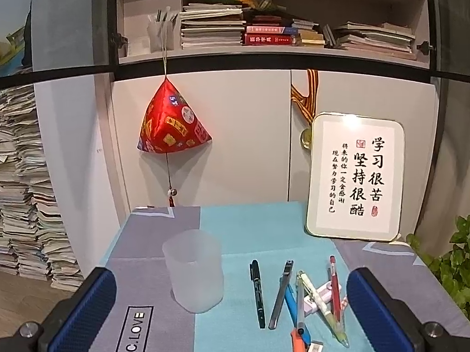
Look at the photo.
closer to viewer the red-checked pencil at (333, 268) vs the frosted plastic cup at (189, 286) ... the frosted plastic cup
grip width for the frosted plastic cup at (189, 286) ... 6.9 cm
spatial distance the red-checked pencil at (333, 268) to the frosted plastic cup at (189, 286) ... 21.5 cm
